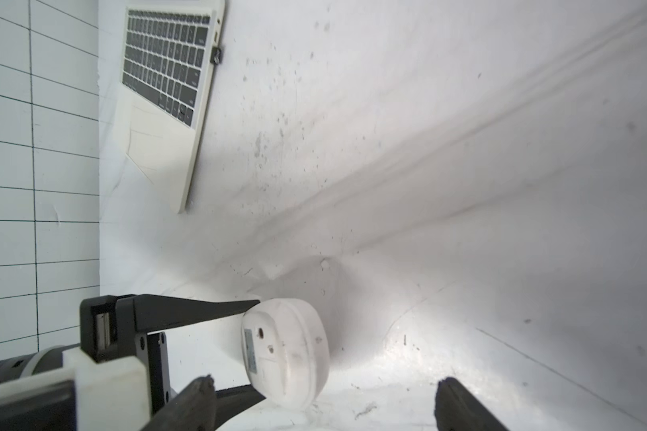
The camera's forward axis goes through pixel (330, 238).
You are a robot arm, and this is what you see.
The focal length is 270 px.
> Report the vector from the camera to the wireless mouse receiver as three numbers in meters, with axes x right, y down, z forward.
(-0.109, -0.171, 0.267)
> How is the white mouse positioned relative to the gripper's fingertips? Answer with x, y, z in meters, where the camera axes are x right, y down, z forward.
(-0.023, 0.006, 0.047)
